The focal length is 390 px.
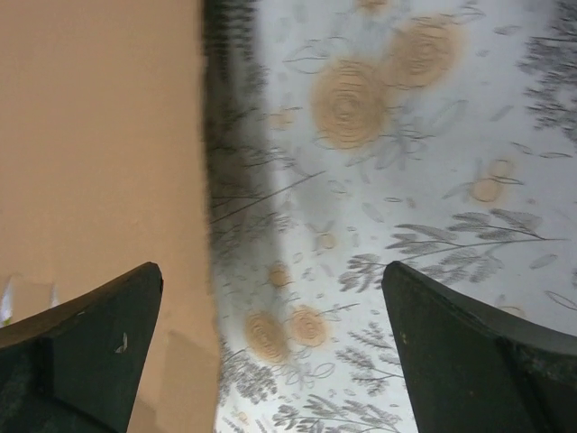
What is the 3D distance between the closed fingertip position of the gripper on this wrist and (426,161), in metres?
0.09

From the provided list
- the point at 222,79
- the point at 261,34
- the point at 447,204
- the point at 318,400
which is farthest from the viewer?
the point at 318,400

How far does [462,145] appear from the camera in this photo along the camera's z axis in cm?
17.7

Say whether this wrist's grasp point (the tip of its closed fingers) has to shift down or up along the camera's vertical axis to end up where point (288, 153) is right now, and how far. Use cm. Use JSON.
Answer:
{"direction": "up", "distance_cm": 5.7}

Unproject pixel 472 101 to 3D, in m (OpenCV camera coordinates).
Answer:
(0.079, -0.050, 0.171)

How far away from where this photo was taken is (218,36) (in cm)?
23.9

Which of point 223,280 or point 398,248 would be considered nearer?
point 398,248

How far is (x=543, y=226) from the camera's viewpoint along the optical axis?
0.17 m

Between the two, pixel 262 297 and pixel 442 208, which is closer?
pixel 442 208

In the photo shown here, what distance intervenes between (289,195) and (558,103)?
137 millimetres

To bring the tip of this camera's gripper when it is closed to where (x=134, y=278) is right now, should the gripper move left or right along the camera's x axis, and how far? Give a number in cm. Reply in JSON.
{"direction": "left", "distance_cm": 4.1}

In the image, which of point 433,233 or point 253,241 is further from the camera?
point 253,241

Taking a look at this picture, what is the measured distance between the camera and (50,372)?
7.3 centimetres

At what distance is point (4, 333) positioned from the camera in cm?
7.8

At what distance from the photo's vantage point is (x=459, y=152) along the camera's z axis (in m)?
0.18

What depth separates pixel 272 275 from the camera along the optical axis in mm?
263

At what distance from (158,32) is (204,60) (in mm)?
40

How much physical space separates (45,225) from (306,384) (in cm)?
26.7

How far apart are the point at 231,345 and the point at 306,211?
5.48 inches

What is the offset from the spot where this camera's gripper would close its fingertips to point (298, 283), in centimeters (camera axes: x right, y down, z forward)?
(1.3, 2.3, 10.2)

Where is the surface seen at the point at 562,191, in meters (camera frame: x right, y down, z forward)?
(0.111, -0.010, 0.160)

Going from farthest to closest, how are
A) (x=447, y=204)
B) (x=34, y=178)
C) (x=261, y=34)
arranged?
(x=34, y=178), (x=261, y=34), (x=447, y=204)

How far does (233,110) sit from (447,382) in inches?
7.87

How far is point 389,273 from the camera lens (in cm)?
14.5

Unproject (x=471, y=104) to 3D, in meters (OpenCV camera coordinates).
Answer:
(0.079, -0.048, 0.171)

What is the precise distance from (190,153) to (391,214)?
14.4 cm

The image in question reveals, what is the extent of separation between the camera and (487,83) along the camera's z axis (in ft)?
0.54
